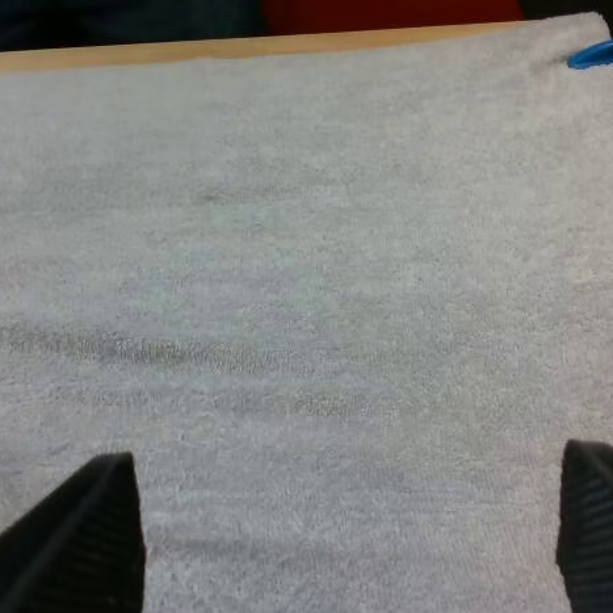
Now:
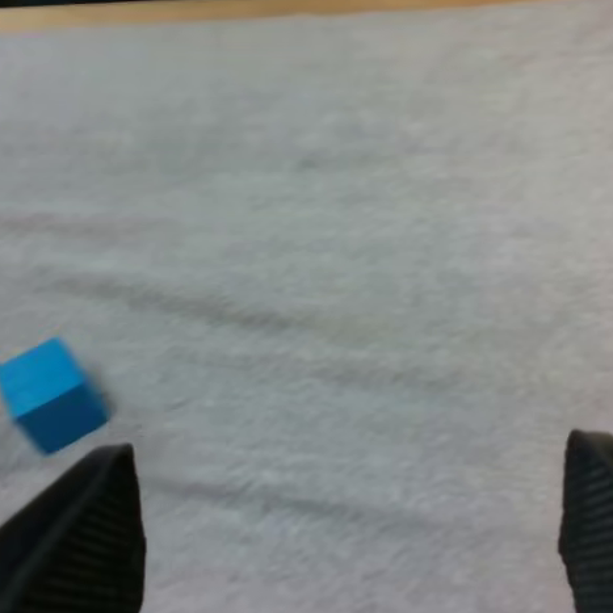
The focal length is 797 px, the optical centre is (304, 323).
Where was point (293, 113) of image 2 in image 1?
[191, 150]
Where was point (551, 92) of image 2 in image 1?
[448, 124]
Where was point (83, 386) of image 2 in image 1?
out of view
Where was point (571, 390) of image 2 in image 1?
[477, 407]
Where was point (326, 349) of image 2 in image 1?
[223, 380]
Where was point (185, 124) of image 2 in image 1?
[80, 163]
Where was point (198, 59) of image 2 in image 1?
[95, 103]
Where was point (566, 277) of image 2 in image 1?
[468, 297]
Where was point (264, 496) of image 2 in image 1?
[154, 538]
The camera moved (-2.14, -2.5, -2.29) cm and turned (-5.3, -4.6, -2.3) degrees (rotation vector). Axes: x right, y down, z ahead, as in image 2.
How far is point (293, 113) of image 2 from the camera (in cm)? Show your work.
Same point in image 1: (191, 150)
Lens distortion: small
Without the rotation = (191, 150) rotated by (5.3, 4.6, 2.3) degrees = (262, 69)
Parallax in y = 69 − 113 = -44 px
Pixels from centre = 69 − 323 = -254 px
Depth = (focal length × move down − pixels from centre × move ahead) ÷ parallax = (797 × (-2.5) − (-254) × (-2.29)) ÷ (-44) = (-1992.5 − 581.66) ÷ (-44) = -2574.16 ÷ (-44) = 58.5 cm
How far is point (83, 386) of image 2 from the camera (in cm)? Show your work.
Same point in image 1: out of view, so can't triangulate
Depth ≈ 41.4 cm
